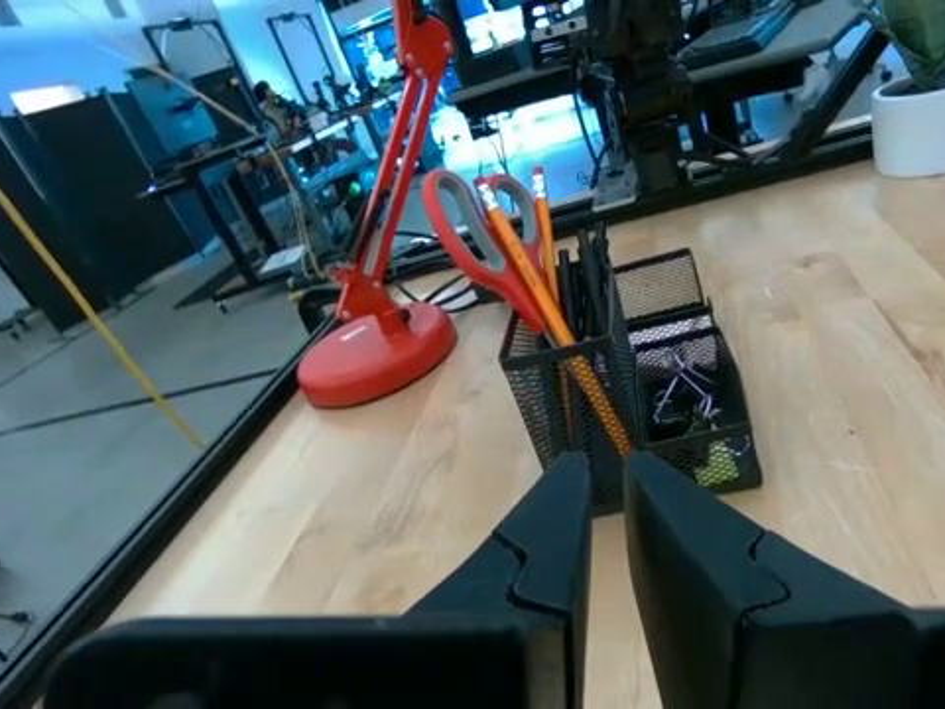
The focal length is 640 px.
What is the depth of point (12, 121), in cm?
425.9
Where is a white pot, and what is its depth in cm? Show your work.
Location: (936, 127)
Edge pixels: (930, 93), (944, 172)
Size in the image = sqrt((944 - 930)**2 + (172 - 93)**2) = 80 px
Real size ~ 7.0 cm
Distance = focal length * real size / size in the image = 640 * 7.0 / 80 = 56.0 cm
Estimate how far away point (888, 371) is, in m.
0.356
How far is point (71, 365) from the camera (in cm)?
423.5
